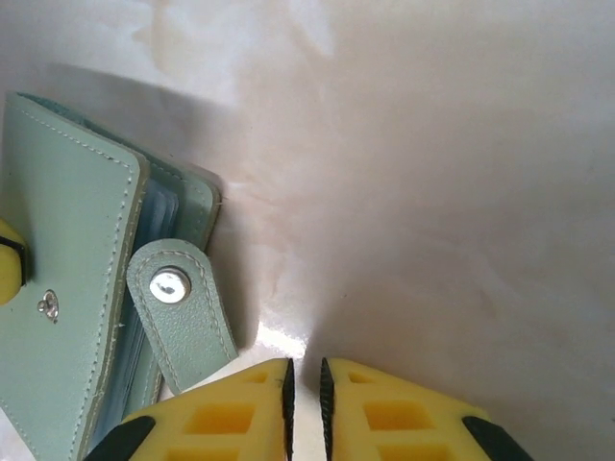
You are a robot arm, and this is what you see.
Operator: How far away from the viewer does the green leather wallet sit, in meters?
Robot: 0.095
